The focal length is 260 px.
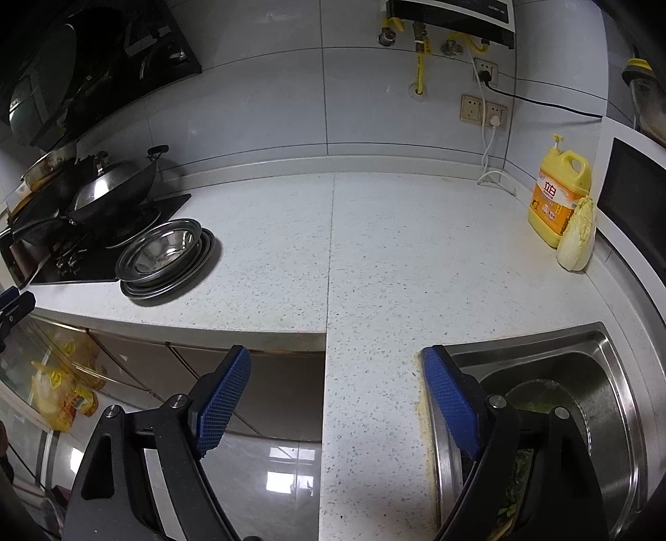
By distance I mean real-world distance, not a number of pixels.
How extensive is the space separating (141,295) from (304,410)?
454 millimetres

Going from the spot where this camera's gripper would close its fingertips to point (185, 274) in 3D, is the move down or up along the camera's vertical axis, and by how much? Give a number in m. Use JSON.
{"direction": "up", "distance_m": 0.047}

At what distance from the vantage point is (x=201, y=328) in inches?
12.37

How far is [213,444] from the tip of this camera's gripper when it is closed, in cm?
7.7

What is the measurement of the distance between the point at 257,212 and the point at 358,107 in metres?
0.418

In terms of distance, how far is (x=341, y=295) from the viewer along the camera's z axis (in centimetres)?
35.1

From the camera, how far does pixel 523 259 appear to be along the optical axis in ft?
1.309

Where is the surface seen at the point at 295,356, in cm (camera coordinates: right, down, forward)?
(-5.8, 11.1, 36.4)

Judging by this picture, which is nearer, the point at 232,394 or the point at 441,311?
the point at 232,394

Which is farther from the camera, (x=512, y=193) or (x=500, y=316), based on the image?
(x=512, y=193)

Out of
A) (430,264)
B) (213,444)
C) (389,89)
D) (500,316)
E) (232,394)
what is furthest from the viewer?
(389,89)

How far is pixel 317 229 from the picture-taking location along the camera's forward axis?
48.2 cm

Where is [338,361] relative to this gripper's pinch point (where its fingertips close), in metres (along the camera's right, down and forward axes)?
(0.004, 0.054, 0.147)

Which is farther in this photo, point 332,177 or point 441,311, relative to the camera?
point 332,177

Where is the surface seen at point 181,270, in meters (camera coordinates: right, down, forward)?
(-0.251, -0.017, 0.366)

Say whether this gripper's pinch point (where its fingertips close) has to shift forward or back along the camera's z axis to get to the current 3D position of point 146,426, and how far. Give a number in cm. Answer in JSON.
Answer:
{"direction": "back", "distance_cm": 7.2}

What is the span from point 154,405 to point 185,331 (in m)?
0.780

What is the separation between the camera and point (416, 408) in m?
0.228

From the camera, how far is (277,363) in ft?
1.277

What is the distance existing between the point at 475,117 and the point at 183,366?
1016mm

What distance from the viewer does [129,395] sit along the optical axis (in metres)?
0.727

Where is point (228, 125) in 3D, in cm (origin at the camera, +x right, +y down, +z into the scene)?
(-32.3, -47.4, 62.5)

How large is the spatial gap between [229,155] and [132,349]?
626 millimetres

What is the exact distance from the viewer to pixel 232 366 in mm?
94

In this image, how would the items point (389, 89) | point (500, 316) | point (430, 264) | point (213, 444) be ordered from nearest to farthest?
point (213, 444) → point (500, 316) → point (430, 264) → point (389, 89)

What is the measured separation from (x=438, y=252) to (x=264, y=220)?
0.354 m

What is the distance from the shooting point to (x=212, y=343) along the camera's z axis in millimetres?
331
